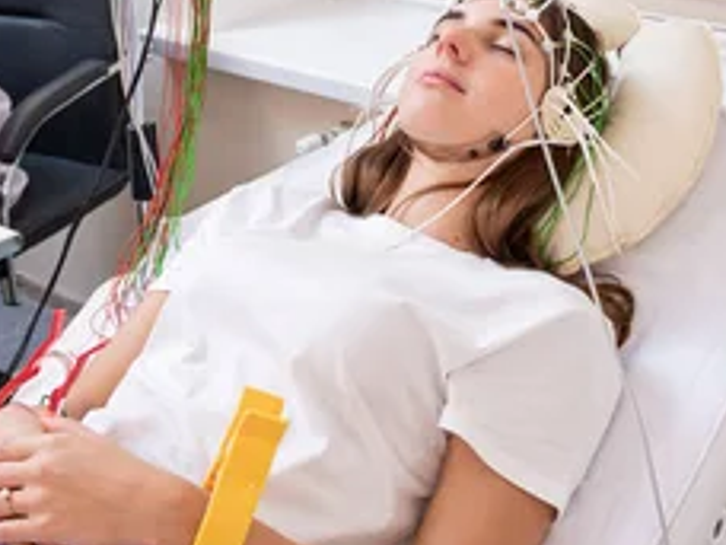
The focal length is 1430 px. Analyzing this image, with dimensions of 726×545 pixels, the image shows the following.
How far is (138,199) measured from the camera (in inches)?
86.6

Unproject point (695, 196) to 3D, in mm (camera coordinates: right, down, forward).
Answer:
(372, -86, 1611)

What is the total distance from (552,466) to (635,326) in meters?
0.30

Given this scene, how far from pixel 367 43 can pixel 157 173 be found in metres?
0.55

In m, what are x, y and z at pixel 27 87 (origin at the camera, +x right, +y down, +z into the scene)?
(-0.57, -0.31, 2.42)

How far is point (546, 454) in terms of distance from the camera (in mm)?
1260

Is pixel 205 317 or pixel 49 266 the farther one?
pixel 49 266

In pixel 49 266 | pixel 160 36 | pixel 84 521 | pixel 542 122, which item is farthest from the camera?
pixel 49 266

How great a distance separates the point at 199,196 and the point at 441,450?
1.42 meters

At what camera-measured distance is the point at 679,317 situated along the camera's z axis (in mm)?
1520

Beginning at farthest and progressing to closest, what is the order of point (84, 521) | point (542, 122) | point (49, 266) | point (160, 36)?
point (49, 266)
point (160, 36)
point (542, 122)
point (84, 521)

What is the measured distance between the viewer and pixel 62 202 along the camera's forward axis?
2.22 m

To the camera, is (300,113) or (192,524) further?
(300,113)

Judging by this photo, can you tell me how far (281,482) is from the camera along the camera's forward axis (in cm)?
124

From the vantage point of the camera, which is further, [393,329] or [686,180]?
[686,180]

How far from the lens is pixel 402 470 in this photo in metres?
1.29

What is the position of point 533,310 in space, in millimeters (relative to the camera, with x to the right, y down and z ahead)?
(156, 34, 1331)

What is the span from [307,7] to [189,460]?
1.48m

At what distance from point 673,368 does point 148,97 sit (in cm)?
132

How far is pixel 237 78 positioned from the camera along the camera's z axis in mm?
2513

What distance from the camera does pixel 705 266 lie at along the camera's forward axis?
156cm

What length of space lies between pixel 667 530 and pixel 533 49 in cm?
49

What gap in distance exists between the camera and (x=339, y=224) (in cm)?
151
